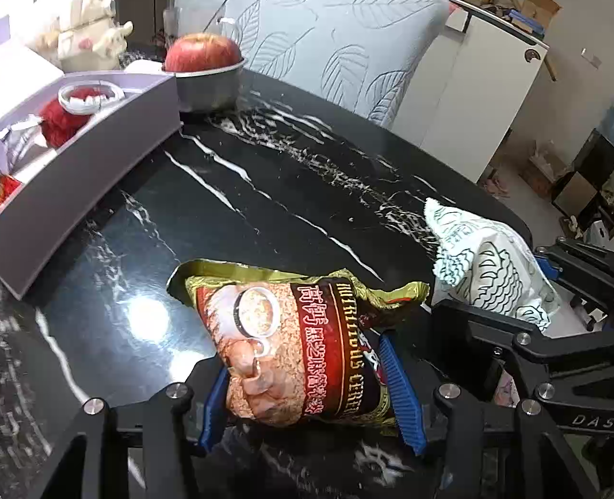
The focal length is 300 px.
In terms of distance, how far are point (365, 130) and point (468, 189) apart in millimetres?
126

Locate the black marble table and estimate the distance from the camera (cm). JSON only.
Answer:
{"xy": [235, 201], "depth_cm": 20.3}

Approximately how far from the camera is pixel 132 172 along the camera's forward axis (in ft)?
0.687

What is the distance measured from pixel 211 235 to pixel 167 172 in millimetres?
82

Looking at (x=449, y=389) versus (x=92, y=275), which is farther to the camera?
(x=92, y=275)

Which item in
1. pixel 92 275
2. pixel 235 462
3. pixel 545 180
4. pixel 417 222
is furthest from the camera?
pixel 545 180

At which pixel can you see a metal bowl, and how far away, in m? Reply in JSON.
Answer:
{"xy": [207, 76], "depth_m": 0.227}

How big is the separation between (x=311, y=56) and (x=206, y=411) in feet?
1.705

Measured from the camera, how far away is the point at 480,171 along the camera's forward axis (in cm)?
138.5

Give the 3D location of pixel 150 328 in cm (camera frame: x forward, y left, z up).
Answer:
(13.8, 8.5, -4.2)

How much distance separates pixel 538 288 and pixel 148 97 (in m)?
0.300

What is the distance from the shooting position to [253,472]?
103 millimetres

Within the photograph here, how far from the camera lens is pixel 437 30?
315 mm

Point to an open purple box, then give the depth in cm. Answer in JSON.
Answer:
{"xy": [71, 158], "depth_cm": 14.5}

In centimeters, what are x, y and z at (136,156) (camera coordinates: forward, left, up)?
(21.3, 14.6, 8.0)

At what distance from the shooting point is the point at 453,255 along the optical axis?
0.111 meters

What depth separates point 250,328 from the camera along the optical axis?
0.268 ft

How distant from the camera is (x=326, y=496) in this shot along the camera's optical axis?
0.100 meters

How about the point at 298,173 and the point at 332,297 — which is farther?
the point at 298,173

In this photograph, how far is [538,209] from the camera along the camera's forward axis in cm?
162.1

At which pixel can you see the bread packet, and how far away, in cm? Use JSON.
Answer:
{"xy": [487, 264], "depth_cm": 10.9}
